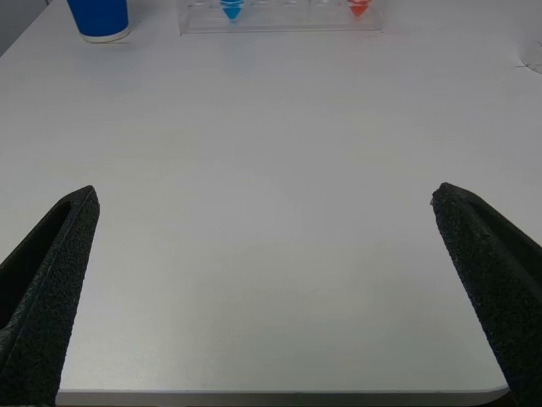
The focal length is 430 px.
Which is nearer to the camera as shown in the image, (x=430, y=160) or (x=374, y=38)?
(x=430, y=160)

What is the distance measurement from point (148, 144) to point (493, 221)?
302 millimetres

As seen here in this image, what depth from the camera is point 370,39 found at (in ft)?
1.63

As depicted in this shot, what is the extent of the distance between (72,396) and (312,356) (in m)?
0.13

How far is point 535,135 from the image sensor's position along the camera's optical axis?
0.38m

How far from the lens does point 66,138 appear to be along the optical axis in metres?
0.36

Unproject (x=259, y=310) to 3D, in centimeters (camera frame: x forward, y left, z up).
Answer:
(24.5, 0.7, -6.2)

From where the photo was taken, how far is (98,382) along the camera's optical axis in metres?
0.21

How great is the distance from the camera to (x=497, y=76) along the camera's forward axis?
1.457ft

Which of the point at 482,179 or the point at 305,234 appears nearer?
the point at 305,234

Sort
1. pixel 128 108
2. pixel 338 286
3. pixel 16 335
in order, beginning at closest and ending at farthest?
pixel 16 335 → pixel 338 286 → pixel 128 108

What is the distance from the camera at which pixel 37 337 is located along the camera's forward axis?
0.08 m

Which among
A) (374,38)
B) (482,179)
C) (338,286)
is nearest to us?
(338,286)

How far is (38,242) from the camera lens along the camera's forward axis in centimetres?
9.1

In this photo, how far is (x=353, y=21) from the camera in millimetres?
513

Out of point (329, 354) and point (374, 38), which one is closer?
point (329, 354)

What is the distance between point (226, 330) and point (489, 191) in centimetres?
22.2

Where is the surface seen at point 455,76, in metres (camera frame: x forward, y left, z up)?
(0.443, -0.184, 0.127)

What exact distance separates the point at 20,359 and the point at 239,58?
43.1 cm

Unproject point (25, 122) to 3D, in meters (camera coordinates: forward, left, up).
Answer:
(0.377, 0.228, 0.075)

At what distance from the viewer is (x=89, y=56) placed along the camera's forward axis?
0.46m

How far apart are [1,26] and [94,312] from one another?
0.65 meters

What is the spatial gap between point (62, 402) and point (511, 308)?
0.22m
